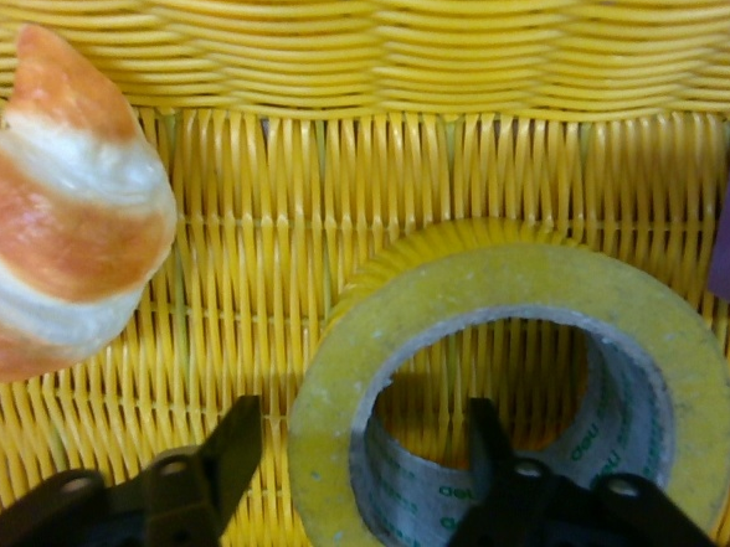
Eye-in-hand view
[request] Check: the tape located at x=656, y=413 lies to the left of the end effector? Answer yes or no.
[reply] no
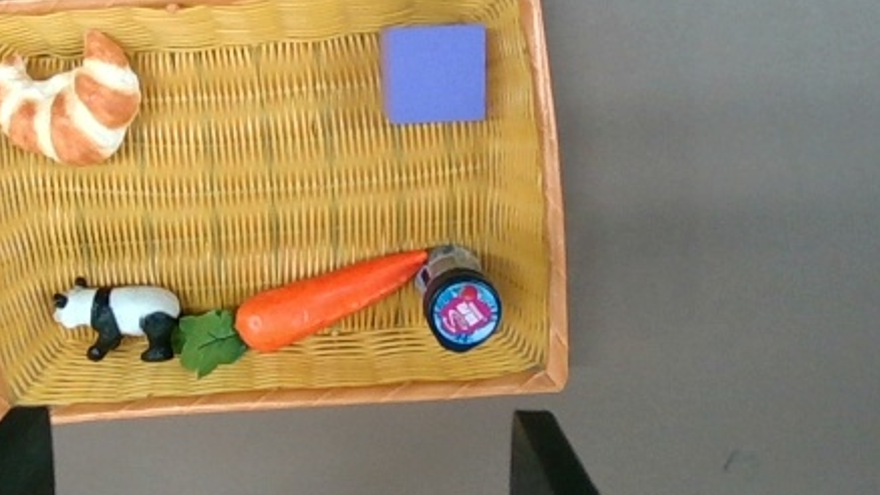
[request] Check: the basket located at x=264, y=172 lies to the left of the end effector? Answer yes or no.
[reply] yes
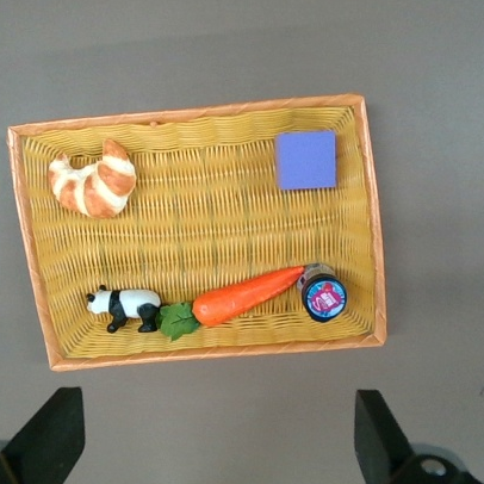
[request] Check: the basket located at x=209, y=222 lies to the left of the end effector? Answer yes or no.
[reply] yes
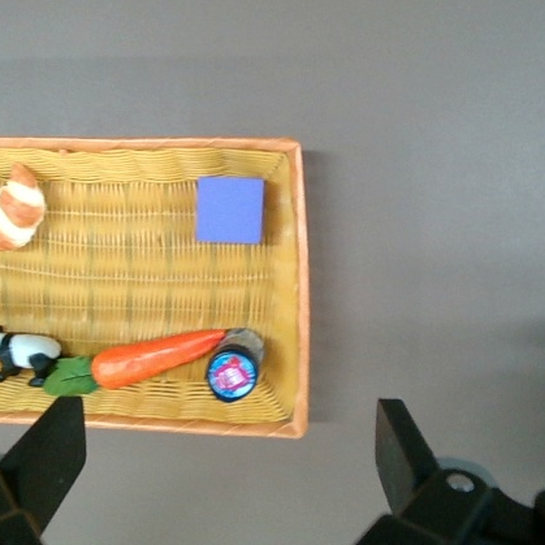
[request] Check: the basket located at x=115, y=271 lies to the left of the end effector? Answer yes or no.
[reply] yes
